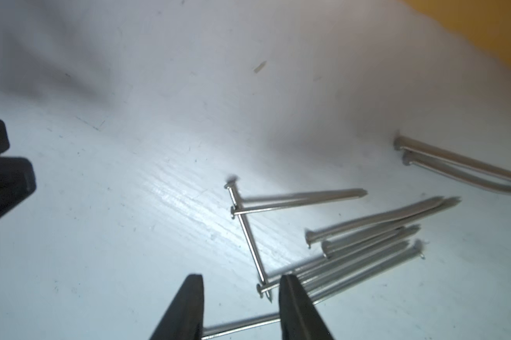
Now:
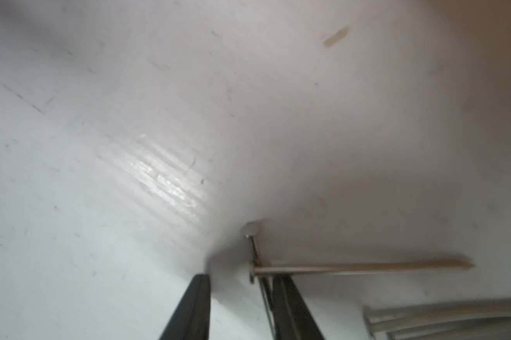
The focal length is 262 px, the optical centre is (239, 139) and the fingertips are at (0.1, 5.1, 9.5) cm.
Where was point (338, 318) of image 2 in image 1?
[290, 239]
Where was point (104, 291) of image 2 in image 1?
[142, 239]
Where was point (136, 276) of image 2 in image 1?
[162, 227]
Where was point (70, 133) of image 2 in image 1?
[115, 141]
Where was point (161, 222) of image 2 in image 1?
[173, 190]
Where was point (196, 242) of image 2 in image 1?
[197, 199]
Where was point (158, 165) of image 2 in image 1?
[168, 154]
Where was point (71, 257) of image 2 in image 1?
[120, 220]
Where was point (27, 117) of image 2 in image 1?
[90, 134]
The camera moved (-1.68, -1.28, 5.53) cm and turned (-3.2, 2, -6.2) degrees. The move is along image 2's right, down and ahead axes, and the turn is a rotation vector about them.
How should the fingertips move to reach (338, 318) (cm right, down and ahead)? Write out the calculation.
In image 1: (290, 239)
Lens distortion: small
Corrected for the turn = (290, 239) rotated by (3.2, -2, 6.2) degrees = (270, 226)
Disparity in y = 226 - 318 = -92 px
Pixels from centre = 226 - 139 = 87 px
Depth = (focal length * move down - pixels from centre * move ahead) / disparity = (262 * (-1.28) - 87 * 5.53) / (-92) = (-335.36 - 481.11) / (-92) = -816.47 / (-92) = 8.9 cm
Right of the camera: about 3.4 cm
Down from the camera: about 5.7 cm
Offset = (right, down, depth) - fingertips = (3.4, 5.7, 8.9) - (0.1, 5.1, 9.5) = (3.3, 0.6, -0.6) cm
If I closed now, would that point be between the fingertips? maybe
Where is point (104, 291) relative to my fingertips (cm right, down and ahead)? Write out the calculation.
In image 1: (142, 239)
Lens distortion: small
Corrected for the turn = (142, 239) rotated by (3.2, -2, 6.2) degrees = (124, 212)
Disparity in y = 212 - 291 = -79 px
Pixels from centre = 212 - 139 = 73 px
Depth = (focal length * move down - pixels from centre * move ahead) / disparity = (262 * (-1.28) - 73 * 5.53) / (-79) = (-335.36 - 403.69) / (-79) = -739.05 / (-79) = 9.4 cm
Right of the camera: about -4.8 cm
Down from the camera: about 5.1 cm
Offset = (right, down, depth) - fingertips = (-4.8, 5.1, 9.4) - (0.1, 5.1, 9.5) = (-4.9, 0.0, -0.1) cm
If I closed now, would that point be between the fingertips? maybe
